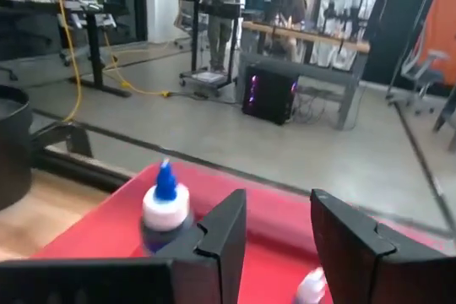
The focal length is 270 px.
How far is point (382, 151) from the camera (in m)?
2.457
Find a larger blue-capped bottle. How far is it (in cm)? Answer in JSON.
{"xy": [167, 219], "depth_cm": 16.7}
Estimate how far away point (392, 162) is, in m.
2.289
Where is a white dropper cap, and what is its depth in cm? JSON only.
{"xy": [312, 288], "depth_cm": 19.7}
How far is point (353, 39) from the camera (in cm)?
263.9
